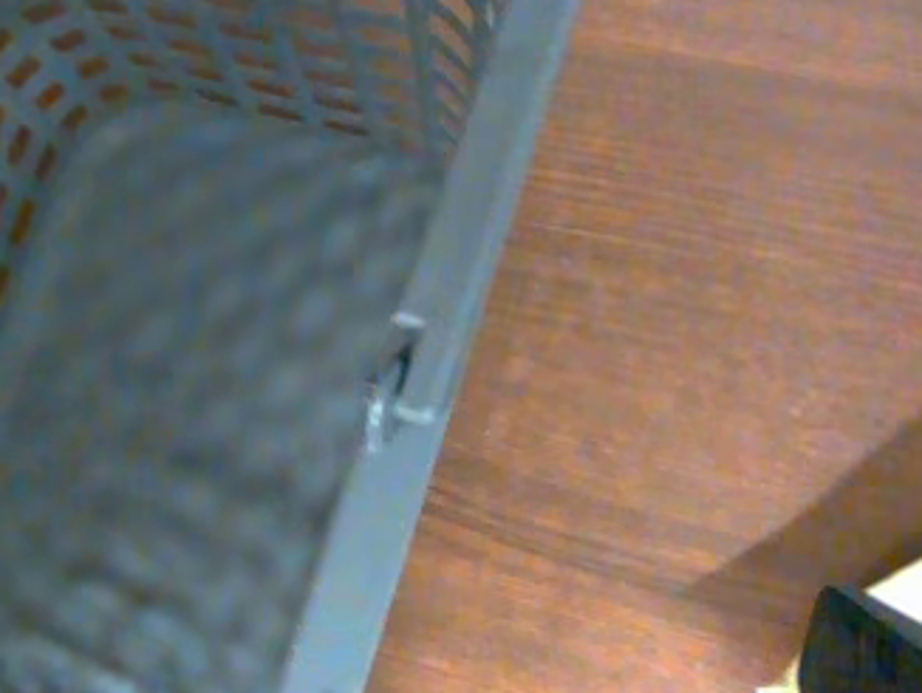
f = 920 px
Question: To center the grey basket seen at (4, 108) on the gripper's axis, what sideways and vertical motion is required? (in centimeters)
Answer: The gripper should go 17.5 centimeters to the left and 3.5 centimeters down.

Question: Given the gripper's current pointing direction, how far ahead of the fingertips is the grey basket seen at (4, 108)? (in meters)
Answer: 0.385 meters from the fingertips.

